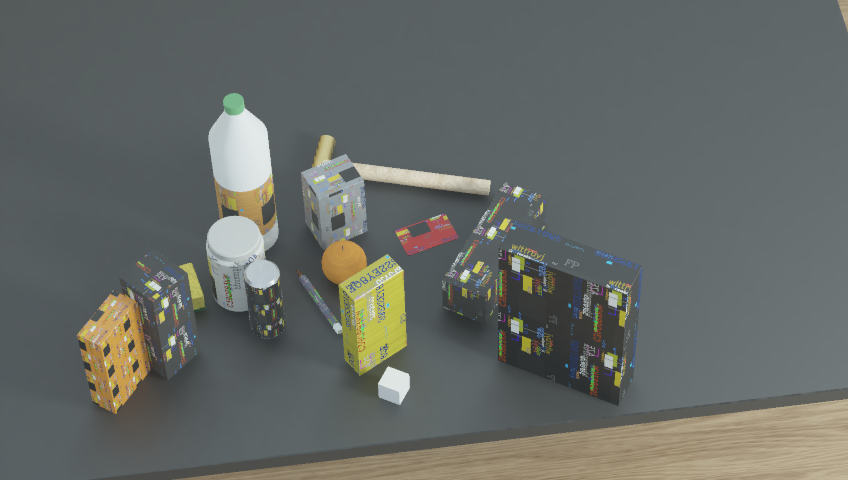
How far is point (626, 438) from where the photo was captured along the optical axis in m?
4.432

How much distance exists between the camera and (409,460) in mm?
4412

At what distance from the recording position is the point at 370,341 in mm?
3436

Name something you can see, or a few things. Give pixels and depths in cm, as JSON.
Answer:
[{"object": "box", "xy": [481, 252], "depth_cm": 353.3}, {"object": "can", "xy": [264, 298], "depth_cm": 344.4}]

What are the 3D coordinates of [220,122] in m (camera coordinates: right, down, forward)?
(-0.300, -0.173, 3.438)

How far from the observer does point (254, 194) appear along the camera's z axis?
3.518 m

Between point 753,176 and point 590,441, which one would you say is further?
point 590,441

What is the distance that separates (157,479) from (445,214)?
2.075ft

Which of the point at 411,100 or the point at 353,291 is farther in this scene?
the point at 411,100

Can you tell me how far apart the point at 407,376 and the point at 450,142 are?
48.7cm

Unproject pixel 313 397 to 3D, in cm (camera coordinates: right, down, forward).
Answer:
(-16.4, 23.3, 346.0)

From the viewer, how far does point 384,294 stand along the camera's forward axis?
337.6 centimetres

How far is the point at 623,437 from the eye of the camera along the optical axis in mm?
4434

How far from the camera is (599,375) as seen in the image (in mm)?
3400

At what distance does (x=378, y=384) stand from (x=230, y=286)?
275 mm

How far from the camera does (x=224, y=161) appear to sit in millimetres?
3457

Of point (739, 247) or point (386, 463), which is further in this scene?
point (386, 463)

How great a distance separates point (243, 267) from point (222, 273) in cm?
3.7
